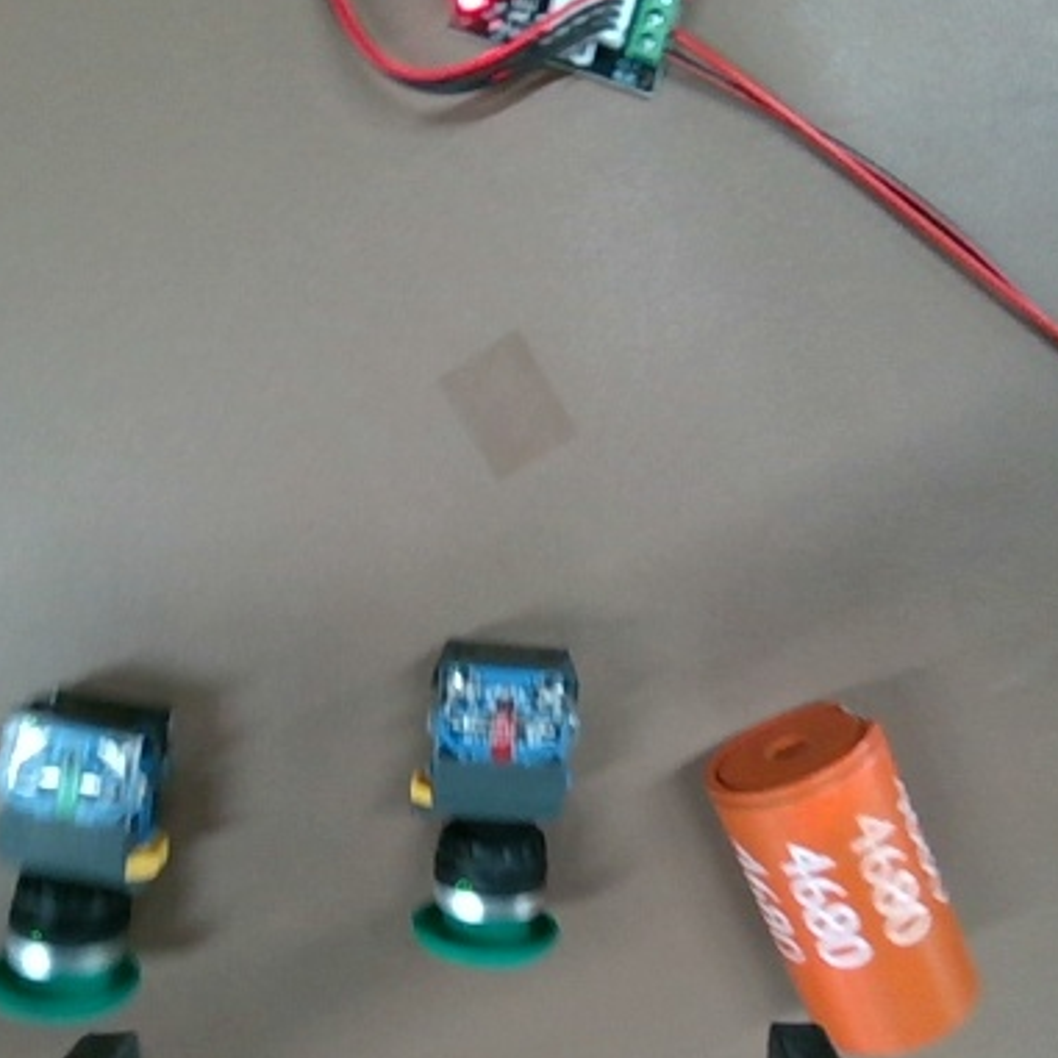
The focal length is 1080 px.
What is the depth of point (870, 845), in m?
0.255
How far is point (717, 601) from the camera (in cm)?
28.2
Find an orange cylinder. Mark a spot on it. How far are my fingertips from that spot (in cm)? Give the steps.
Where the fingertips would meet: at (460, 1054), depth ≈ 16.4 cm
Orange cylinder: at (806, 790), depth ≈ 25.1 cm
Forward = object depth - fingertip depth = 25.1 - 16.4 = 8.7 cm
Right of the fingertips ≈ 7.5 cm
Down from the fingertips ≈ -2.9 cm
Distance = sqrt(forward^2 + right^2 + down^2) = sqrt(8.7^2 + 7.5^2 + (-2.9)^2) = 11.8 cm
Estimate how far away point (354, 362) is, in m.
0.265
